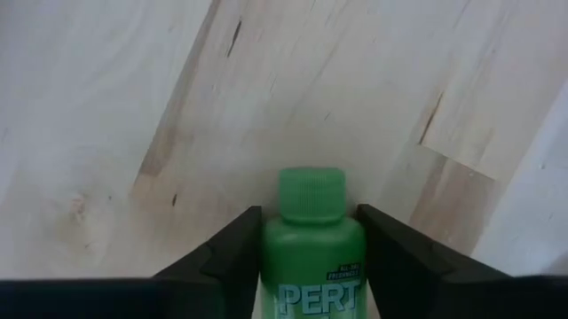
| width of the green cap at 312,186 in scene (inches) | 0.8 |
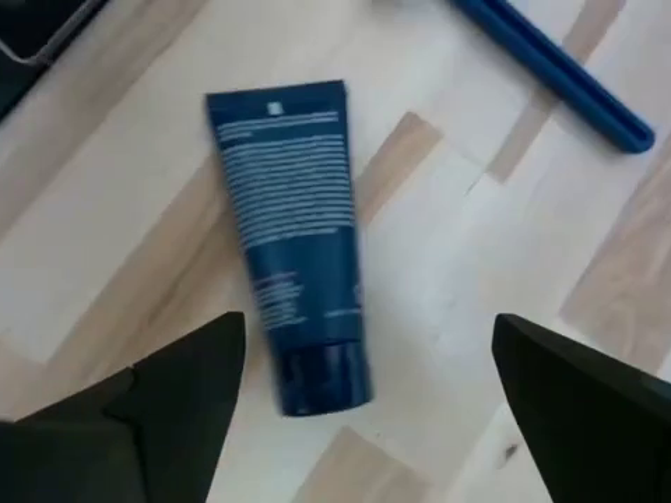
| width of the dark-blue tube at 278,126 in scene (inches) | 1.3 |
